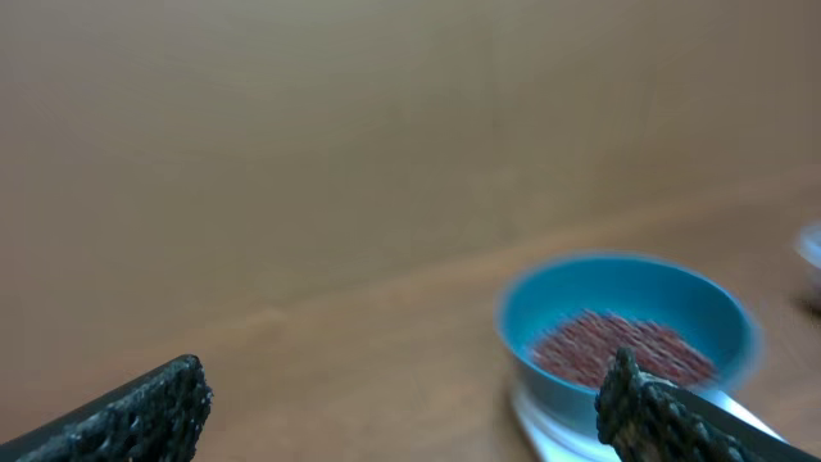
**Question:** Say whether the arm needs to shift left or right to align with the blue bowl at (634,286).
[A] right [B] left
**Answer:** A

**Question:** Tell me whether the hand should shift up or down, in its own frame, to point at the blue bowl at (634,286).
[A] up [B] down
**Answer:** B

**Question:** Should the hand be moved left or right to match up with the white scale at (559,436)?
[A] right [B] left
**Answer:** A

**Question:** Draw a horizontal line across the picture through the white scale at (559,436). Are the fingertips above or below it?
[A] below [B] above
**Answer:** B

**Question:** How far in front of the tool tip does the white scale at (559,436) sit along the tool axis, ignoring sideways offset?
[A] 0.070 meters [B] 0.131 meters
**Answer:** B

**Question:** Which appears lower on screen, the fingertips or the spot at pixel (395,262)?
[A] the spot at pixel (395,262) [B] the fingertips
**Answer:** B

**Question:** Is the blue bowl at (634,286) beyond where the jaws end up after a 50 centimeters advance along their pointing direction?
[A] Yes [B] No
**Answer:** B

